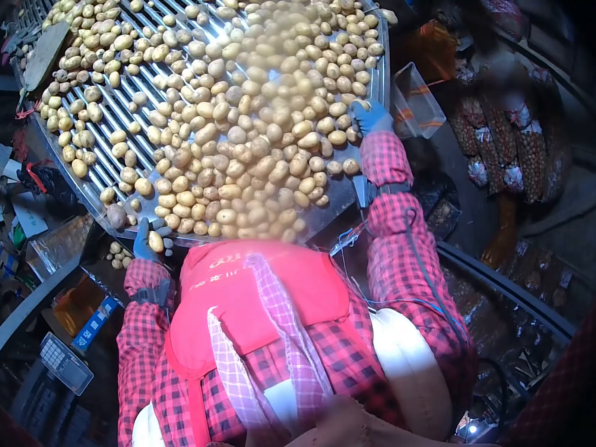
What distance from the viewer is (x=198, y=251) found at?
50.8 centimetres

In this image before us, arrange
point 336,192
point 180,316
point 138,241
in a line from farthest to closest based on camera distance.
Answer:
point 336,192 → point 138,241 → point 180,316

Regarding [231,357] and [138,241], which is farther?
[138,241]

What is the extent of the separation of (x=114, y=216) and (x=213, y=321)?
46.2 cm

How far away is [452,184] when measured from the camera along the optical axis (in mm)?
1345

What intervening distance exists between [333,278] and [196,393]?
0.210 m

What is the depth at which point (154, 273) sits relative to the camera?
1.380 feet

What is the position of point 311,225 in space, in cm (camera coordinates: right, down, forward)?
(3.8, 0.5, 65.8)

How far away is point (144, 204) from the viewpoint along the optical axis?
1.661 feet

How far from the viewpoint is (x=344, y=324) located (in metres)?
0.209

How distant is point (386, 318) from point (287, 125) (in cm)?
44.7

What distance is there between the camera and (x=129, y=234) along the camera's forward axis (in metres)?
0.475

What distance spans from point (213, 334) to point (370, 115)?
1.630 ft

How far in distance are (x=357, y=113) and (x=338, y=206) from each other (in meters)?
0.278

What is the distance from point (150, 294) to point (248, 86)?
1.681ft

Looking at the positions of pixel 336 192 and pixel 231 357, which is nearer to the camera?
pixel 231 357

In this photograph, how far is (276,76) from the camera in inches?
18.39

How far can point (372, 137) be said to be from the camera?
0.439 metres

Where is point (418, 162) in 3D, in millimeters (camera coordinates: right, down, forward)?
(892, -444, 1478)

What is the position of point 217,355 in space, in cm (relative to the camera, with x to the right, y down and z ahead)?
(-6.7, 11.5, 16.6)

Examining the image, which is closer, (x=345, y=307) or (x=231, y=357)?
(x=231, y=357)

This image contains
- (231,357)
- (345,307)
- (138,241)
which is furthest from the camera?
(138,241)

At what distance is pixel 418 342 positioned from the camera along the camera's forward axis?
0.186 metres
